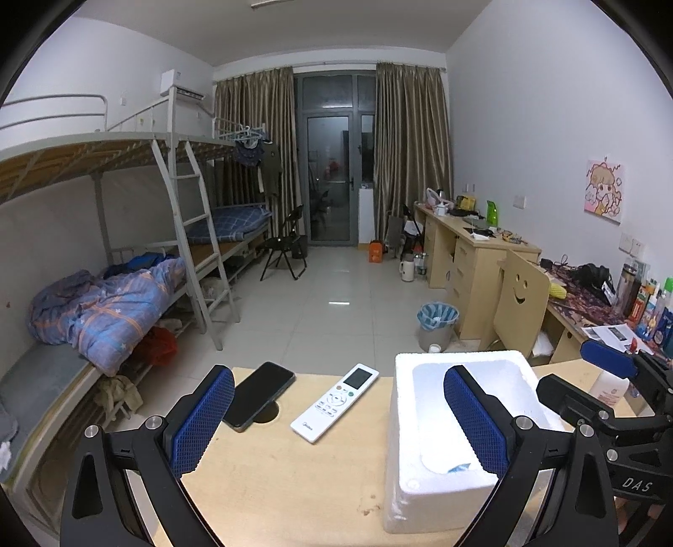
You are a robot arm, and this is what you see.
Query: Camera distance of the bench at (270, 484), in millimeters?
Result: 279
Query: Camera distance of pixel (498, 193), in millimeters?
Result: 1923
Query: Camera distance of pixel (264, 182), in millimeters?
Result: 2936
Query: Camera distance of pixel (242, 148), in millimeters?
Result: 2205
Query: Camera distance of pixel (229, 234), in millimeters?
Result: 2626
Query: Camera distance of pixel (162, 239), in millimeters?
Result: 2389
